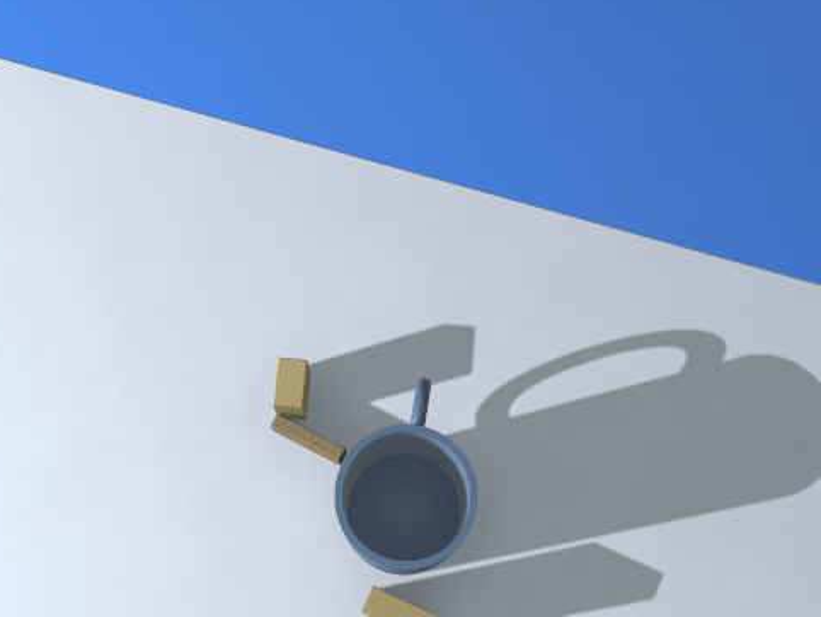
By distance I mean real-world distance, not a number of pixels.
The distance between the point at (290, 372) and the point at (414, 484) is 122 mm.
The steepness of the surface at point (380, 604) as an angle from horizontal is 0°.
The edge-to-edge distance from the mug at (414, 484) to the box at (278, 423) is 10 mm.
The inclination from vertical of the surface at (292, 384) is 90°.
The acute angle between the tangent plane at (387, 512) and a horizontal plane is 0°.
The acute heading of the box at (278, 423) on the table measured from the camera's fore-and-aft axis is 68°.
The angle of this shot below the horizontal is 76°.
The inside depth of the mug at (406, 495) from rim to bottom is 98 mm.
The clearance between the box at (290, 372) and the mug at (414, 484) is 50 mm.
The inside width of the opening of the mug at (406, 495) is 82 mm.
